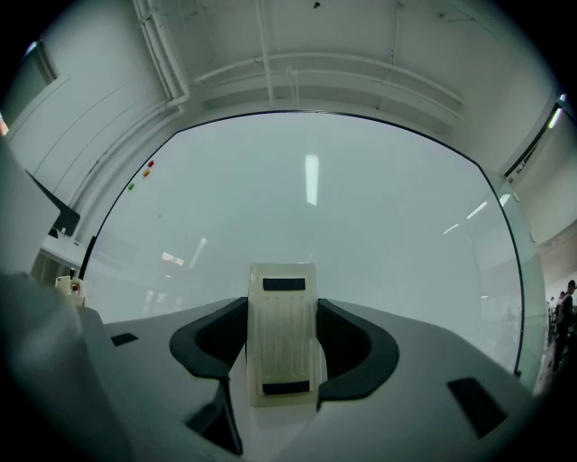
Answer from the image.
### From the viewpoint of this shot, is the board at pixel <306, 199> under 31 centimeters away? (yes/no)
yes

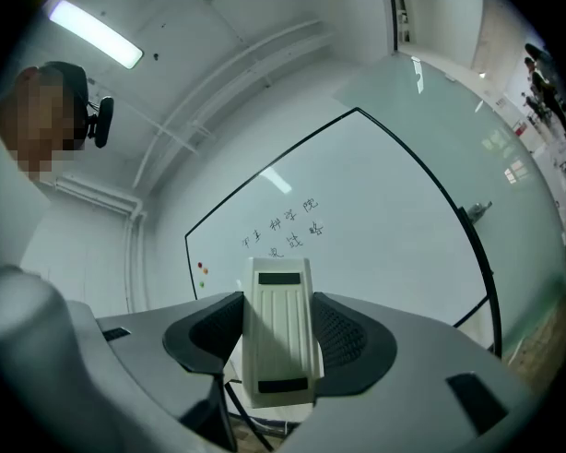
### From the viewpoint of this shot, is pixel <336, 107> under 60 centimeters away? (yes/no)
no

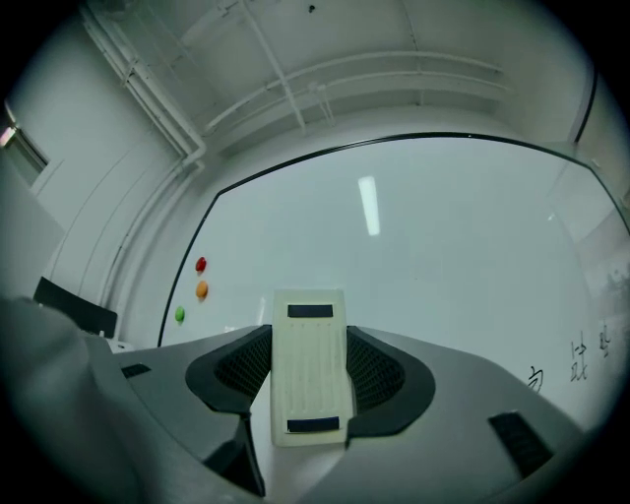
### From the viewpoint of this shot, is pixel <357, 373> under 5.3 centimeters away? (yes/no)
no

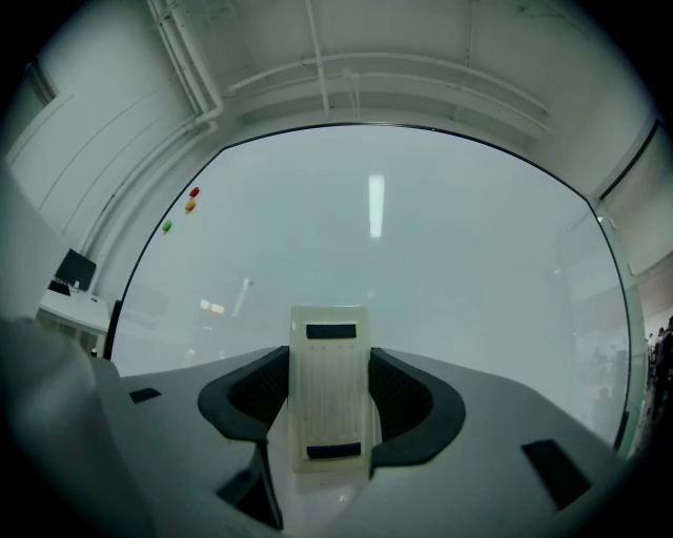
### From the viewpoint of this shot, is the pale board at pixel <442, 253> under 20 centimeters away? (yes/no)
yes

